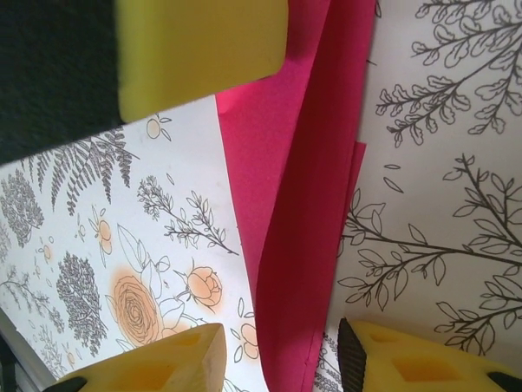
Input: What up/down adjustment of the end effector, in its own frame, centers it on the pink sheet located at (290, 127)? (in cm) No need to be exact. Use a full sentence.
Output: The gripper's vertical error to the pink sheet located at (290, 127), expressed in its own frame, is 5 centimetres up.
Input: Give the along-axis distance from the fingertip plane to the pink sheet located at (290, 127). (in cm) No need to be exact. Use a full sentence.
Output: The pink sheet located at (290, 127) lies ahead of the gripper tips, along the gripper axis, by 2 centimetres.
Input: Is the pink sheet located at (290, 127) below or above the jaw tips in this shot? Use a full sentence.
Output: In the shot, the pink sheet located at (290, 127) is above the jaw tips.
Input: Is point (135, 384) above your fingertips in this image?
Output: No.
